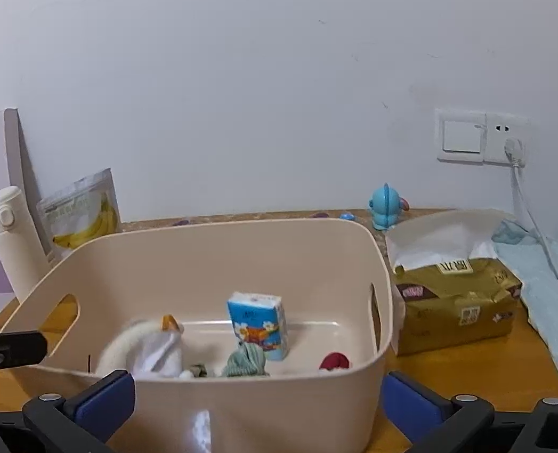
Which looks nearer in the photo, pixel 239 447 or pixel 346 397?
pixel 346 397

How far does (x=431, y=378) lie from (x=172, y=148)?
22.10 inches

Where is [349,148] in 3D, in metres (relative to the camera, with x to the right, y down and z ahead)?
(0.117, -0.132, 0.655)

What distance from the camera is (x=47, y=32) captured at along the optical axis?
0.60m

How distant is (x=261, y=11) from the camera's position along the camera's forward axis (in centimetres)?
57.4

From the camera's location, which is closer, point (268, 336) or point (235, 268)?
point (268, 336)

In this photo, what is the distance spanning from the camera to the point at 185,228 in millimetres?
393

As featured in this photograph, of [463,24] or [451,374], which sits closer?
[451,374]

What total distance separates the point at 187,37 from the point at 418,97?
38.8 cm

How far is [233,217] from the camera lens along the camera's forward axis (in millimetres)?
708

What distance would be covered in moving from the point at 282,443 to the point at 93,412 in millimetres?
173

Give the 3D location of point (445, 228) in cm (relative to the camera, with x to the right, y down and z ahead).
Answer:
(15.9, -0.2, 35.7)

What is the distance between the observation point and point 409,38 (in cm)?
56.5

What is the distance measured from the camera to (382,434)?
0.28 m

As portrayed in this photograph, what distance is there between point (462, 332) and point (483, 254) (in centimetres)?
8.6

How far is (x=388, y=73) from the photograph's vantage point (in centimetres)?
59.5

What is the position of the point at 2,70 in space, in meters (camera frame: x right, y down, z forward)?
(-0.559, -0.349, 0.636)

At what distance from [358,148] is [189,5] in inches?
14.61

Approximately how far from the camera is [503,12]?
516 mm

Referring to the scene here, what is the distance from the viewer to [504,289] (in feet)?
1.11

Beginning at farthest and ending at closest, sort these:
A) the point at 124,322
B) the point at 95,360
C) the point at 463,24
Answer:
the point at 463,24 → the point at 124,322 → the point at 95,360

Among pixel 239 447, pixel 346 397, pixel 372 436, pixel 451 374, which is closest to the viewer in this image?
pixel 346 397

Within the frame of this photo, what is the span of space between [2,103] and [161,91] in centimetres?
37.5
